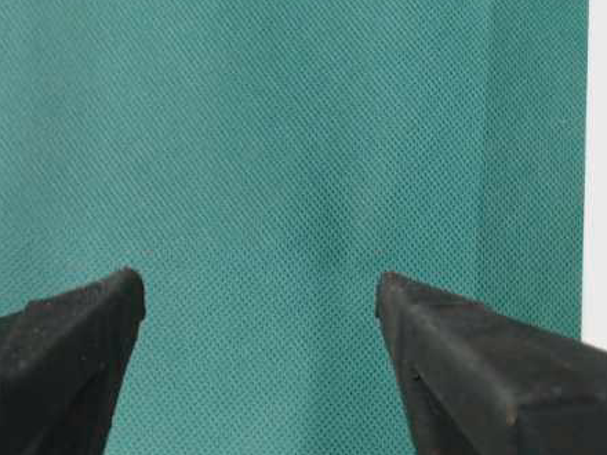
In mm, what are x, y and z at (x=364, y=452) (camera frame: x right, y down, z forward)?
(16, 57, 225)

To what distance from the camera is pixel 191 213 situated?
235mm

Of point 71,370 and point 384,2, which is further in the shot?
point 384,2

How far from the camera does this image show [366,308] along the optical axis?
23.4cm

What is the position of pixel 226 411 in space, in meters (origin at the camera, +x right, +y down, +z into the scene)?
(-0.019, 0.046, 0.224)

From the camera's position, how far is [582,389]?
0.095m

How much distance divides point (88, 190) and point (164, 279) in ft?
0.101

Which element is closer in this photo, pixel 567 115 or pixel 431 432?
pixel 431 432

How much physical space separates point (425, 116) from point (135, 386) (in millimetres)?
106

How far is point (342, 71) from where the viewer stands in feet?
0.817

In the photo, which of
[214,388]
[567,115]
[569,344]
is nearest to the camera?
[569,344]

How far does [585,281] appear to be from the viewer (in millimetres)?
200

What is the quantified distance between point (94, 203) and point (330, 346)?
2.82 inches

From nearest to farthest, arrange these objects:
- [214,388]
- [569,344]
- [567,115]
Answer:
[569,344]
[214,388]
[567,115]

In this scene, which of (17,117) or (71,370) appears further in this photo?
(17,117)

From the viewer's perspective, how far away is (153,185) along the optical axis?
0.773 feet

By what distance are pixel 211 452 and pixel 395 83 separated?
111 millimetres

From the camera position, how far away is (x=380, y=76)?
0.250 meters

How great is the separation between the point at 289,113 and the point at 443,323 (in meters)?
0.132

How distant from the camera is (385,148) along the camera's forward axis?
0.245m

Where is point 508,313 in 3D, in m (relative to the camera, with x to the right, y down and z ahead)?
(0.054, 0.023, 0.237)

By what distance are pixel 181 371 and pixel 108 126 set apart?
0.223ft

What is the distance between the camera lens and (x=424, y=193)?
24.3 cm
